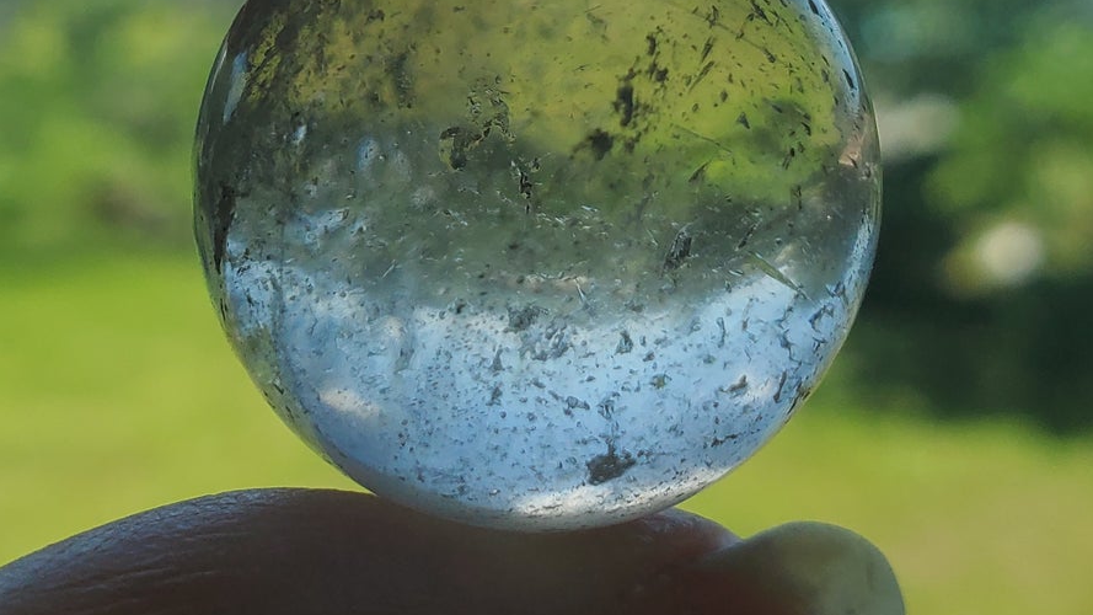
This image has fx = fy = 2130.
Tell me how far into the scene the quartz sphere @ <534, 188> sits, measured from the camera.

75 millimeters

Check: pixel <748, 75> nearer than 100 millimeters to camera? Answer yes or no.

Yes

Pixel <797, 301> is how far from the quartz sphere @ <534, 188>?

12 millimeters

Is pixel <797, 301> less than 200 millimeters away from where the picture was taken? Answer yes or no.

Yes

